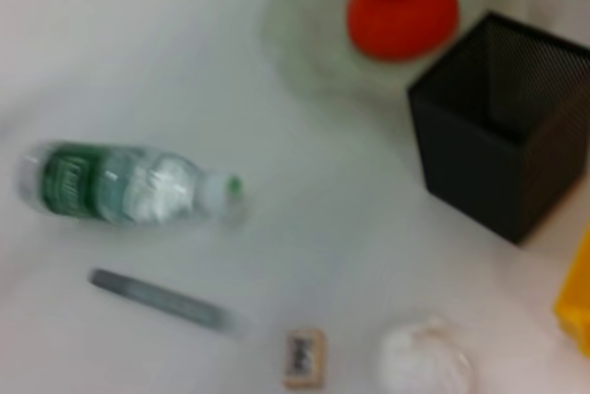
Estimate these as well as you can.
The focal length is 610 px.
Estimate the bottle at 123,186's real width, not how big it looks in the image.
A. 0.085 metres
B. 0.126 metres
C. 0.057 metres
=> C
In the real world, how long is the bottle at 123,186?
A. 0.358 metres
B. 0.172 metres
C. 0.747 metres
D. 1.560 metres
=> B
